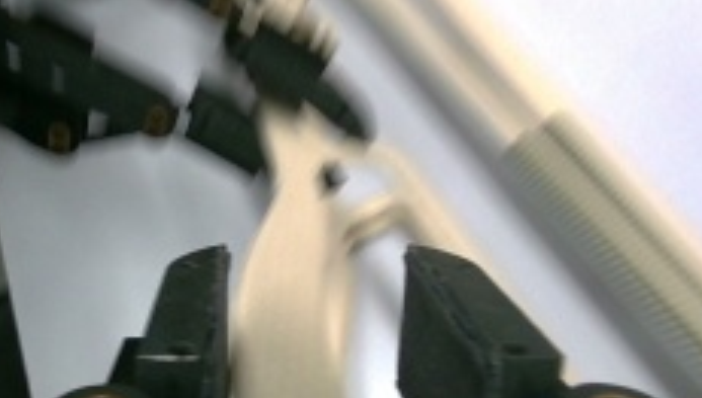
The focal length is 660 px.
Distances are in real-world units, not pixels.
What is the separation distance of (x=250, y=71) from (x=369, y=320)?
8.1cm

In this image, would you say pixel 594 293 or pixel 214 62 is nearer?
pixel 594 293

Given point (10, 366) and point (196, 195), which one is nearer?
point (196, 195)

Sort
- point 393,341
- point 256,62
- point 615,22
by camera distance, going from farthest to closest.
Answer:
point 615,22 > point 393,341 > point 256,62

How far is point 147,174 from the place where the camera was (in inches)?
9.08

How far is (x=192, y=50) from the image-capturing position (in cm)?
26.2

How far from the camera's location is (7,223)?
0.738 feet

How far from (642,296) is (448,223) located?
0.186ft

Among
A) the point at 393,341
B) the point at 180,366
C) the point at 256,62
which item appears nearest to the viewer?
the point at 180,366

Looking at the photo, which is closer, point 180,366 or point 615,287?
point 180,366

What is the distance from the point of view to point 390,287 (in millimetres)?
199

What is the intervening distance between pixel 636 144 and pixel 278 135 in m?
0.120

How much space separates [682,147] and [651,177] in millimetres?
15

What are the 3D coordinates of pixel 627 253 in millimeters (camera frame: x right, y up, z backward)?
(77, -16, -198)

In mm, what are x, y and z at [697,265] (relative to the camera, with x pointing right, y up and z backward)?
(93, -19, -193)

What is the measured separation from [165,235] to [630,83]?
15.9 centimetres

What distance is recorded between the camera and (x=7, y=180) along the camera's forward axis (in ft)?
0.773

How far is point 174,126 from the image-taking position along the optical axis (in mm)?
156

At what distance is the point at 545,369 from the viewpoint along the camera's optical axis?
7.4cm

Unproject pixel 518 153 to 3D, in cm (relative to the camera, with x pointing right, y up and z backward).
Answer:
(5.2, 1.4, -22.1)

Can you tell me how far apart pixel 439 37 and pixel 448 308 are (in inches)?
7.09

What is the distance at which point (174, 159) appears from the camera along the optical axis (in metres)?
0.233

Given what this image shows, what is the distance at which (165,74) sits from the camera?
0.841 ft
